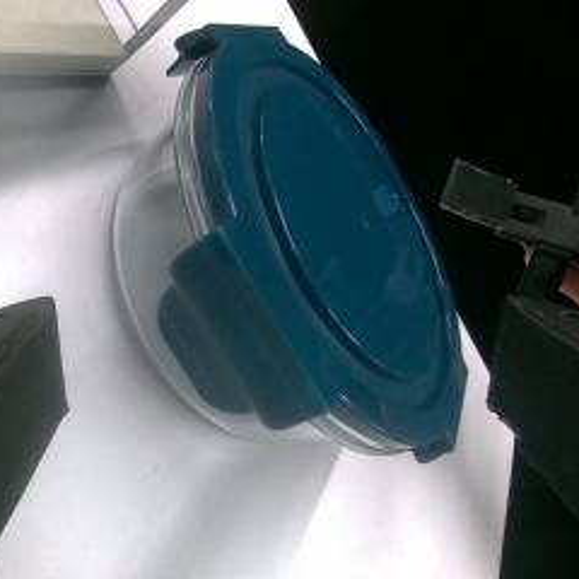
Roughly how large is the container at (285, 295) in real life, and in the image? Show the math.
True size ≈ 13.2 cm
Edges: (180, 40), (350, 447)
Apparent size = √((350 − 180)² + (447 − 40)²) = 441 px
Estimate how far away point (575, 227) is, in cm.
25.5
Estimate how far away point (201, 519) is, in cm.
16.9
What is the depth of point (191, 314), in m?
0.127
